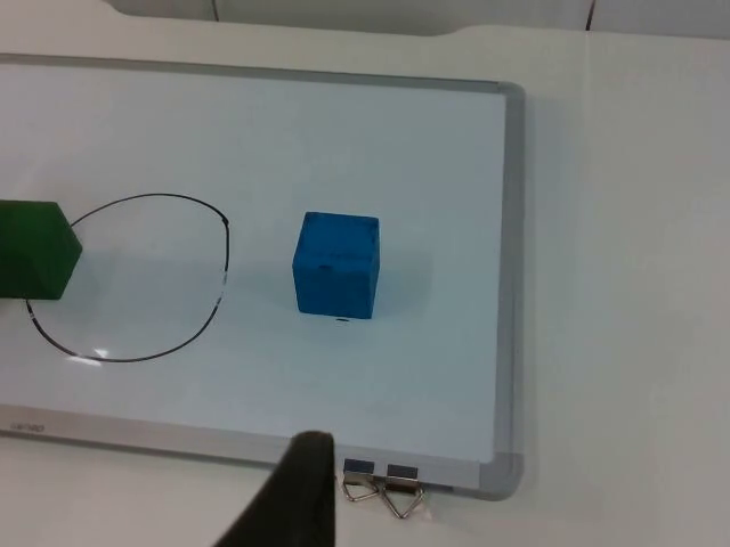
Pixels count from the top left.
Query: Depth reading at the spot at column 305, row 413? Round it.
Result: I'd say 0.42 m.
Query: Could you check which is nearer to the camera, the spot at column 595, row 181 or the spot at column 392, row 512?
Result: The spot at column 392, row 512 is the nearer one.
Query: How far apart, point to point, are the spot at column 103, row 406 and the spot at column 392, row 512? Round it.
Result: Straight line: 0.19 m.
Query: which of the spot at column 305, row 73 and the spot at column 541, row 376 does the camera see from farther away
Result: The farther one is the spot at column 305, row 73.
Query: How far is it from the spot at column 595, row 181 over to the spot at column 541, row 376? Round it.
Result: 0.19 m or so.
Query: Estimate how far from the lens the spot at column 103, row 406 is. Round it.
Result: Around 0.43 m.
Query: Need depth of the spot at column 356, row 128 from the camera. Round it.
Result: Its depth is about 0.59 m.
